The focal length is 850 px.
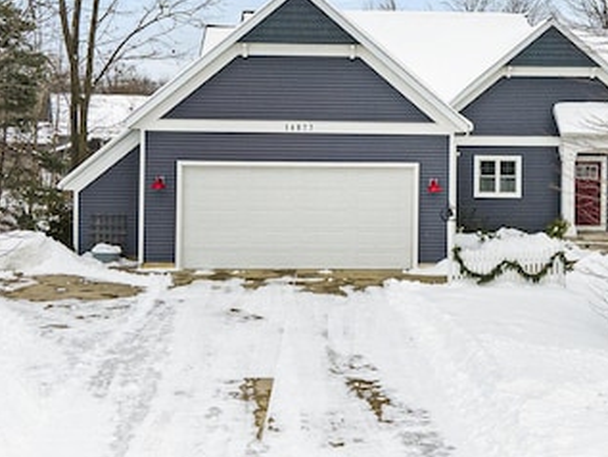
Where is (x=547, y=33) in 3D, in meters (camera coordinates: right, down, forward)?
(5.97, -4.76, 20.15)

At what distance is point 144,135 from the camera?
16.7 meters

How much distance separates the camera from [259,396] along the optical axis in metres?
8.50

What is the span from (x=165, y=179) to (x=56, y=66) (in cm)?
1346

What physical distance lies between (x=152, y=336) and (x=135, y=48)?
51.3ft

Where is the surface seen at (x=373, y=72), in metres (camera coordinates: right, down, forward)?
(1.37, -3.12, 16.68)

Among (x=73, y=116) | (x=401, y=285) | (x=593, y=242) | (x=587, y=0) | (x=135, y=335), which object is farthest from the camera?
(x=587, y=0)

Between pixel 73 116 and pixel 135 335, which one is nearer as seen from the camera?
pixel 135 335

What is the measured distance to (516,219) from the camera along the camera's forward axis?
2003 centimetres

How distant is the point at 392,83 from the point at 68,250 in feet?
24.3

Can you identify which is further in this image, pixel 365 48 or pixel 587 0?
pixel 587 0

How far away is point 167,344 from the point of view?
10.7 meters

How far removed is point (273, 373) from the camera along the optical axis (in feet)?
30.7

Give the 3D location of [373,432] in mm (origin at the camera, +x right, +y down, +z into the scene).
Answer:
(592, 1720, 7352)

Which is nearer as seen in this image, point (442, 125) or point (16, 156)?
point (442, 125)

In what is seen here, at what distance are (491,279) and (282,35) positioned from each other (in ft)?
20.4

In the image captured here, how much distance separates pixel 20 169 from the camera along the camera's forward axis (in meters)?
24.9

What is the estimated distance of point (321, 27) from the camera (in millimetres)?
16528

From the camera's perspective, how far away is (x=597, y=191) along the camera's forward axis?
20.3 metres

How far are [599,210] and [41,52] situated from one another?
1669 cm

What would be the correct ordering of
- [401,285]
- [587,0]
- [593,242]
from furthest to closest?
[587,0] → [593,242] → [401,285]

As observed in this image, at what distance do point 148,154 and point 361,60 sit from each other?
15.0 feet

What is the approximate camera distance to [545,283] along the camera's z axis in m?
15.3
